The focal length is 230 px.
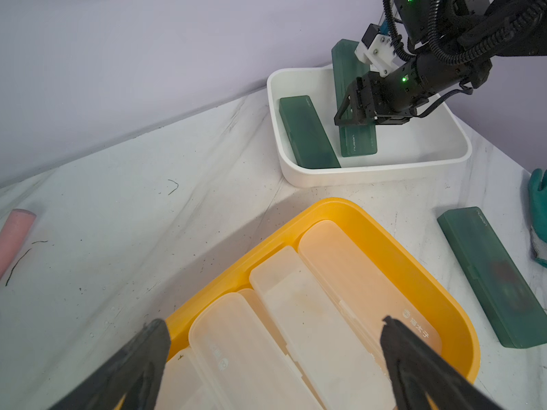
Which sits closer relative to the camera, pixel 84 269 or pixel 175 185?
pixel 84 269

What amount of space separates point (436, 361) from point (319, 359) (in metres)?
0.214

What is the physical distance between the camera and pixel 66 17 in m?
0.314

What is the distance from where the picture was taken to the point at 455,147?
42.7 cm

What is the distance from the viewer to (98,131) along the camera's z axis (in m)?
0.439

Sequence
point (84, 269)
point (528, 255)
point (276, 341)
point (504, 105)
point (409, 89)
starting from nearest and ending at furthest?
1. point (276, 341)
2. point (409, 89)
3. point (84, 269)
4. point (528, 255)
5. point (504, 105)

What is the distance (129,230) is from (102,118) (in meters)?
0.214

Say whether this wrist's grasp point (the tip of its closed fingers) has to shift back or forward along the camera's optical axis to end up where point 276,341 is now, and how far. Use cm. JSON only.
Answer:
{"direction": "forward", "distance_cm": 17.0}

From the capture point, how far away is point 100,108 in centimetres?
41.4

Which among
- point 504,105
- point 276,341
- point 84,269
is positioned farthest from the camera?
point 504,105

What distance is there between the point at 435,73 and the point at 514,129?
43.7 cm

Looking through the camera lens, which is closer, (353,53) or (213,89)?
(353,53)

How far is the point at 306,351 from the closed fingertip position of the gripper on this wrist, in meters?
0.191

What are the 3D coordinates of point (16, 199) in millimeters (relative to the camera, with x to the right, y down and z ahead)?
(-409, -9, 377)

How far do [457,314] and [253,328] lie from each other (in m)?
0.241

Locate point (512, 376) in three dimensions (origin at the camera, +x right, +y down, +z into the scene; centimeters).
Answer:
(32.3, 21.7, 30.5)

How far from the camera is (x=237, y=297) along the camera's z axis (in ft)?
0.927

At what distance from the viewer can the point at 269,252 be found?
30.3cm

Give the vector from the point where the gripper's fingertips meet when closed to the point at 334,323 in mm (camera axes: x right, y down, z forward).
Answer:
(69, 81, 175)

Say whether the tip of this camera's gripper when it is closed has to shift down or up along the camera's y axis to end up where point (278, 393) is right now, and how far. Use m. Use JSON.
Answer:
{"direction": "down", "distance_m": 0.133}

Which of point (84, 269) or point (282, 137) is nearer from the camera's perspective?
point (84, 269)

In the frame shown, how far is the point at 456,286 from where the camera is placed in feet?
1.169

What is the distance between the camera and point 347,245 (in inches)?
13.47

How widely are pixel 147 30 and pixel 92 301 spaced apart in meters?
0.387

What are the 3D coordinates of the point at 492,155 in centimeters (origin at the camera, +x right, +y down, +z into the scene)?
(48.7, -10.4, 49.7)

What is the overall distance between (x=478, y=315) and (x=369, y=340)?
7.67 inches

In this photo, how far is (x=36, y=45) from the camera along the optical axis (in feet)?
1.039
